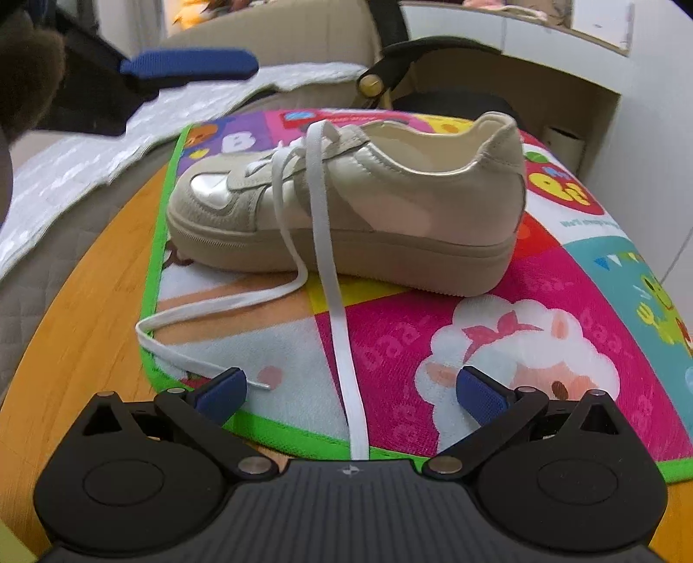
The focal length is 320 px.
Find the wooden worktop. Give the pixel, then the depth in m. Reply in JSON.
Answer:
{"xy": [87, 303], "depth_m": 0.187}

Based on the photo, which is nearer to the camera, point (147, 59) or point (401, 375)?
point (147, 59)

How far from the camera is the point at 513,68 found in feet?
3.475

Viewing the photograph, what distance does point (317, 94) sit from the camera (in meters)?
0.800

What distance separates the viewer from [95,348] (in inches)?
6.33

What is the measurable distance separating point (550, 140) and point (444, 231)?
150.4 cm

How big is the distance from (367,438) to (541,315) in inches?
5.05

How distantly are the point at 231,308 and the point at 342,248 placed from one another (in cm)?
7.5

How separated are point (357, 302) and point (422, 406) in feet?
0.230

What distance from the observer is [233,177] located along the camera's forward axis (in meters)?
0.175

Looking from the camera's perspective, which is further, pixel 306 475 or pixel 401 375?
pixel 401 375

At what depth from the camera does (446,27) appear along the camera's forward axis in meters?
0.810

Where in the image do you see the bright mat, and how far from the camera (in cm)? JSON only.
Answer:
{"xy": [542, 347], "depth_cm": 16.0}

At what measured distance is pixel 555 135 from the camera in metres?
1.126

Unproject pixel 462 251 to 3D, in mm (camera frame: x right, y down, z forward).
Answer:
(58, -23, 159)

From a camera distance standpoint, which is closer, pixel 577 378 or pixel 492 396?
pixel 492 396

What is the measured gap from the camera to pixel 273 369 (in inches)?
6.26

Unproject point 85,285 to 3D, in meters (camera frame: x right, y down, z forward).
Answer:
(-0.218, -0.009, 0.201)

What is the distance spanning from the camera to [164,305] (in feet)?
0.607
